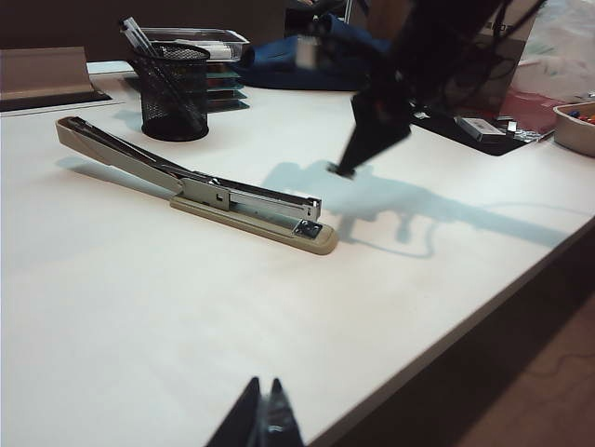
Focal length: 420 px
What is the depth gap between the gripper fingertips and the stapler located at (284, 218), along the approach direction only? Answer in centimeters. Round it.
28 cm

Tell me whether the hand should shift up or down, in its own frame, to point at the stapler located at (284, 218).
down

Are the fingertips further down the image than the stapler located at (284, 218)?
yes

